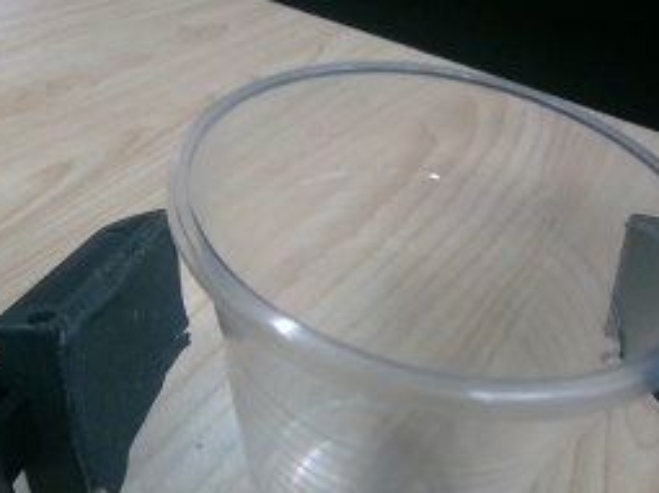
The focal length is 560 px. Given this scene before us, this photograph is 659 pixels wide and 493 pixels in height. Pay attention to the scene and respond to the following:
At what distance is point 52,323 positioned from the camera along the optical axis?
6.4 centimetres

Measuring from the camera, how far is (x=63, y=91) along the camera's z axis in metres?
0.273

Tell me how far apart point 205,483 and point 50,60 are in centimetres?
25.4

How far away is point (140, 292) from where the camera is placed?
0.081m

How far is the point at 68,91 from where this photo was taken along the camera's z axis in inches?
10.77

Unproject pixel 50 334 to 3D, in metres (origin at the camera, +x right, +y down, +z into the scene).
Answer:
(-0.031, 0.010, 0.063)

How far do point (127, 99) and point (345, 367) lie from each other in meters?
0.252

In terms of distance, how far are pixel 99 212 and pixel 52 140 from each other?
0.058 metres

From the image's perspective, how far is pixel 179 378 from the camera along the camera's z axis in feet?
0.514

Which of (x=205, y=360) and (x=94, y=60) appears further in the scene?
(x=94, y=60)

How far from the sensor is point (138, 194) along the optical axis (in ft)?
0.711

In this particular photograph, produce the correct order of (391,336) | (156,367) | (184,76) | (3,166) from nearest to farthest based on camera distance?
(156,367)
(391,336)
(3,166)
(184,76)

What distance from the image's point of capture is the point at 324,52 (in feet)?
1.122

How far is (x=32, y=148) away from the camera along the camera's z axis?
23.4 centimetres

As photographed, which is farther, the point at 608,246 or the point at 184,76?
the point at 184,76

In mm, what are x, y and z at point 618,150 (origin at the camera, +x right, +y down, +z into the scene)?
(51, -17, 97)

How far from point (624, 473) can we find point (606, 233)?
0.081 m

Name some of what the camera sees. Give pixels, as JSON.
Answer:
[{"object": "single clear plastic cup", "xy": [443, 305]}]
